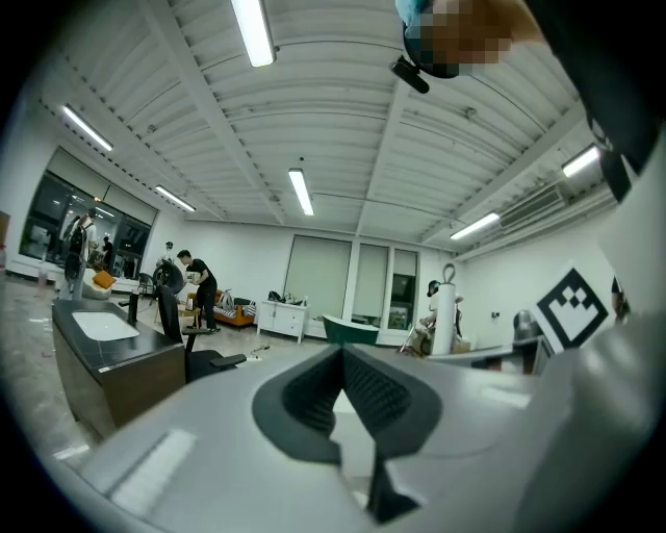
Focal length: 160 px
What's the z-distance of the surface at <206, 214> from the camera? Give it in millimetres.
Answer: About 3673mm
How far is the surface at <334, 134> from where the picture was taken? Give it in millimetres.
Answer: About 1437mm
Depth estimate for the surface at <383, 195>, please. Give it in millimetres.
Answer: About 2386mm
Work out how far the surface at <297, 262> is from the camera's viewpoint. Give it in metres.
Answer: About 3.80m
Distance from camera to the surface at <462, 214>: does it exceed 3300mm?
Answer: No
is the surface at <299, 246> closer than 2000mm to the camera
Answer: No
